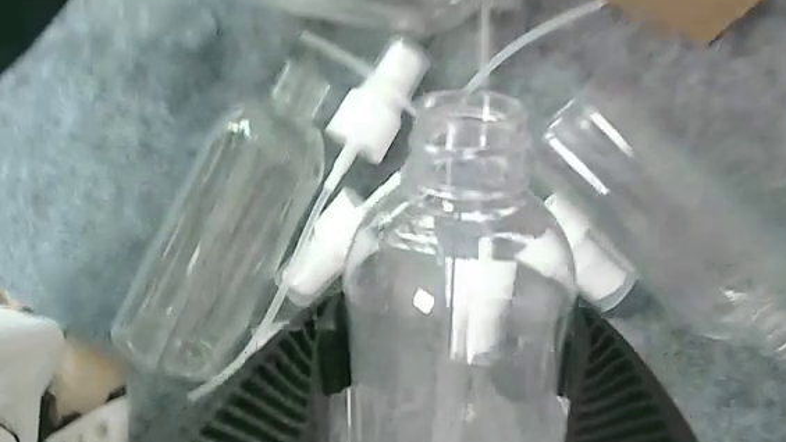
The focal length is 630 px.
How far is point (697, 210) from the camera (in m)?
0.230
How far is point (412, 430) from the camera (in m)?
0.128
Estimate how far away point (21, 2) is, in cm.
14.8
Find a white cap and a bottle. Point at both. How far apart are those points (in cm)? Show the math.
White cap: at (366, 124), depth ≈ 22.4 cm
Bottle: at (205, 274), depth ≈ 24.3 cm
Difference in the image plane ≈ 8.6 cm
Depth difference = 24.3 − 22.4 = 1.9 cm
Straight-line distance = √(difference in the image plane² + depth difference²) = √(8.6² + 1.9²) = 8.8 cm
